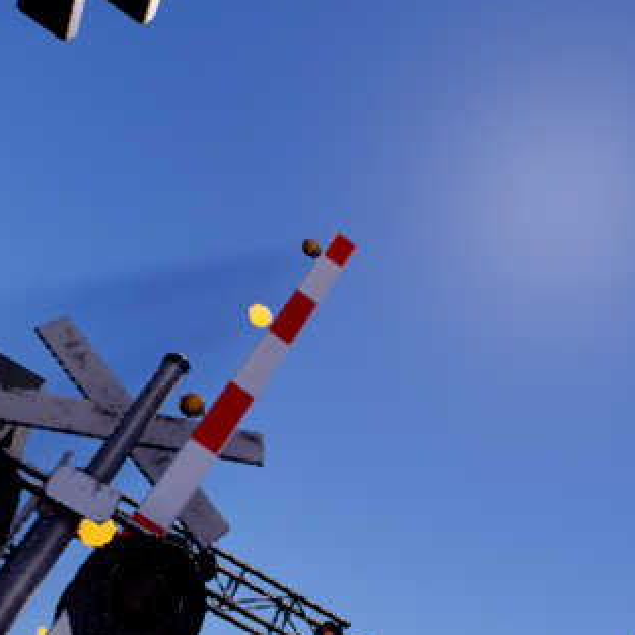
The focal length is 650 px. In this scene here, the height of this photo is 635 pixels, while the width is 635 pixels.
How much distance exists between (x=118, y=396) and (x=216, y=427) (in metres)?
0.72

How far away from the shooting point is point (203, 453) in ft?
14.9

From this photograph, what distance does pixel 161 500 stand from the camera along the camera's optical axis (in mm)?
4215

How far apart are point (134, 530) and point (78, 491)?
0.41 meters

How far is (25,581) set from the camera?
354cm

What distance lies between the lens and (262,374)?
5.19 metres

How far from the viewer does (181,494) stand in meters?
4.30

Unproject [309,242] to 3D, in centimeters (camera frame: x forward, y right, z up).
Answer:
(638, -6, 69)

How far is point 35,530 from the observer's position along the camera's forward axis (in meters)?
13.5

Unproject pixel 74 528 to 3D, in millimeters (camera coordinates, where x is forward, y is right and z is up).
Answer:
(3847, -1434, -1276)

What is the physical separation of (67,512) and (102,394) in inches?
39.2

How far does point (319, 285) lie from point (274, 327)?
2.56ft

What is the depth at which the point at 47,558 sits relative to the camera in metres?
3.67

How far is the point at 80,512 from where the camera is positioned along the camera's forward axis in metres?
3.81

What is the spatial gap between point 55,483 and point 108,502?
32cm

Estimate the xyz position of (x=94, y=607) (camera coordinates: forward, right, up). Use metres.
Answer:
(3.47, -1.20, -1.59)

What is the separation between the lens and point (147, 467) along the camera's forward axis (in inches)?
176
